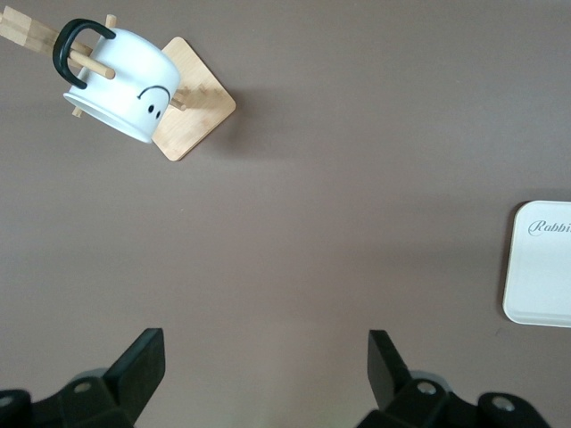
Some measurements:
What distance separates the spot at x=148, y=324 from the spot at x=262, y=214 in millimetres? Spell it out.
Three hundred twenty-eight millimetres
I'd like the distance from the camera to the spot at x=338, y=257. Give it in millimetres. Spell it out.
Six hundred thirty-seven millimetres
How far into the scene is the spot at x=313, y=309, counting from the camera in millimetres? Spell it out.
Six hundred fifty-six millimetres
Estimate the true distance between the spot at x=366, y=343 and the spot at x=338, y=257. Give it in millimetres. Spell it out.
One hundred seventy-seven millimetres
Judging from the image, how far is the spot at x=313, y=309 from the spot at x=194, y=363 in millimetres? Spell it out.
Two hundred sixty-nine millimetres
